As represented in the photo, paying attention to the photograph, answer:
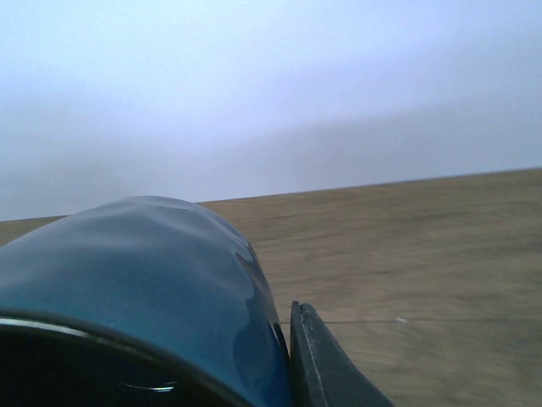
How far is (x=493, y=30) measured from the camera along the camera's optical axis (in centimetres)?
25.8

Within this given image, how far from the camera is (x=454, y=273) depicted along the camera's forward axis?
0.321m

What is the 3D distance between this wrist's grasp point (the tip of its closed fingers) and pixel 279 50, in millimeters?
255

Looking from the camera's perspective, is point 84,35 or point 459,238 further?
point 459,238

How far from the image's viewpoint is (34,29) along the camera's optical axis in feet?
0.954

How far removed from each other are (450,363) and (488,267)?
3.97 inches

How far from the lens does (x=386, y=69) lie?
0.961ft

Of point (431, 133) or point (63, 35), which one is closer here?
point (63, 35)

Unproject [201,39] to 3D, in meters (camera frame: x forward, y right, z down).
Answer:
(0.285, -0.059, -0.142)

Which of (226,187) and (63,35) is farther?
(226,187)

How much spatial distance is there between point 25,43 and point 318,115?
0.284 m

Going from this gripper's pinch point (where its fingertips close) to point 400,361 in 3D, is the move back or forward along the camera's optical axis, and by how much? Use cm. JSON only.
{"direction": "forward", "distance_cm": 19.4}

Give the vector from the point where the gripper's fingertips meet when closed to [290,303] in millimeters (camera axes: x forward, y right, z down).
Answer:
(254, 20, 72)

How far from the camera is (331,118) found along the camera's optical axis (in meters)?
0.341

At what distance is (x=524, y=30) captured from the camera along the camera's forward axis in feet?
0.843

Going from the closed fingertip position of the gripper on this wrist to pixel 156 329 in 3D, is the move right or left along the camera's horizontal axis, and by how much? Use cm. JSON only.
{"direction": "left", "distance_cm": 2.1}

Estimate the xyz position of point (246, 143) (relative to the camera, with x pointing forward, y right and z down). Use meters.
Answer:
(0.381, -0.026, -0.069)

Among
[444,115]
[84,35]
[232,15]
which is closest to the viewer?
[232,15]

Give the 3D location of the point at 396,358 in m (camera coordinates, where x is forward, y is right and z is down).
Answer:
(0.292, 0.113, 0.138)

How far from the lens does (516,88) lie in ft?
0.972

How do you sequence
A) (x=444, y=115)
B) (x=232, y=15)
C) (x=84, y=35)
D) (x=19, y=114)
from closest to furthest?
(x=232, y=15)
(x=84, y=35)
(x=444, y=115)
(x=19, y=114)

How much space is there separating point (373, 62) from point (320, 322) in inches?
10.66

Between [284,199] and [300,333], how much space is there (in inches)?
14.48

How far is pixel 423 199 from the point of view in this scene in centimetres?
37.9

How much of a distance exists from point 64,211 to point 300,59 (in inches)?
18.20

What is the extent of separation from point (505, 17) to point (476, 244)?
20.3 centimetres

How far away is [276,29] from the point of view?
0.272m
